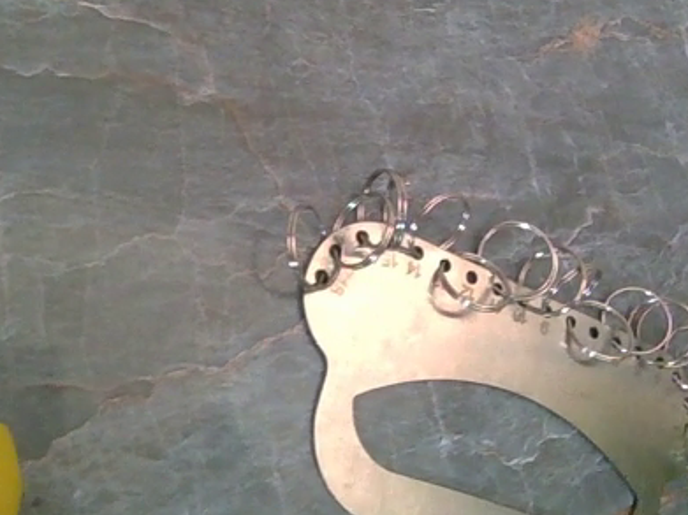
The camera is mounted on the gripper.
With the camera turning leftward, would whatever is at the centre of the current view leave the shot later or earlier than the grey holed metal strip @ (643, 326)?
Answer:
Later.
If grasping right here misses the grey holed metal strip, should the retry be further to the left or right in the camera view?
Answer:
Right.
